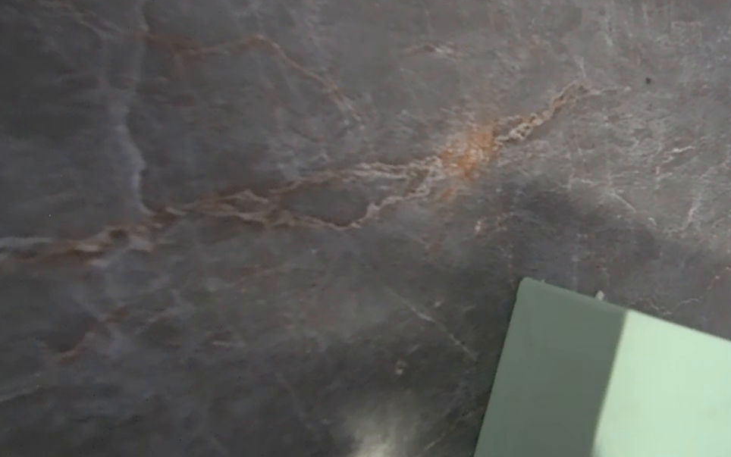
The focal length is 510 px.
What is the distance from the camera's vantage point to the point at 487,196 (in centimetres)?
11.5

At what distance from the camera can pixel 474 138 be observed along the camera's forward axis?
113mm

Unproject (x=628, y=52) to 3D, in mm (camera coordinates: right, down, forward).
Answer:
(70, -45, 125)

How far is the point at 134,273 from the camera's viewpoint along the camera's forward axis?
0.096 meters

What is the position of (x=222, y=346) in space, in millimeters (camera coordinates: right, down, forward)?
(-24, 20, 101)

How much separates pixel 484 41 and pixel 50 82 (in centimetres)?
7.8

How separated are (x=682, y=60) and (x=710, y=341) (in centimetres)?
8.1

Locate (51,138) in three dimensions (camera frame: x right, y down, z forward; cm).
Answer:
(-4.5, -1.3, 9.1)

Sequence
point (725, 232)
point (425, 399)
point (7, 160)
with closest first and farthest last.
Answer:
point (7, 160)
point (425, 399)
point (725, 232)

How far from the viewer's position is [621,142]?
0.127 m

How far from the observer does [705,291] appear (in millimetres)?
144

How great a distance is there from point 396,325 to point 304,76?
51 mm

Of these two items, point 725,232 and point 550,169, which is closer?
point 550,169

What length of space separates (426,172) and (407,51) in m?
0.024

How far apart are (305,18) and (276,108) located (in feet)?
0.055

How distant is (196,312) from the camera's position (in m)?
0.099

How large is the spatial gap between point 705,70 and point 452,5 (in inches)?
3.43

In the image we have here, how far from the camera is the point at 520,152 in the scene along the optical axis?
0.384 feet

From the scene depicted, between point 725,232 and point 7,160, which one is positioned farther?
point 725,232

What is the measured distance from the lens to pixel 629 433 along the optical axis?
3.47 inches

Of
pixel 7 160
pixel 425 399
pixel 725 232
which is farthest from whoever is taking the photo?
pixel 725 232

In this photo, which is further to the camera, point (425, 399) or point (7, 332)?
point (425, 399)

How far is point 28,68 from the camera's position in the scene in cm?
9.0
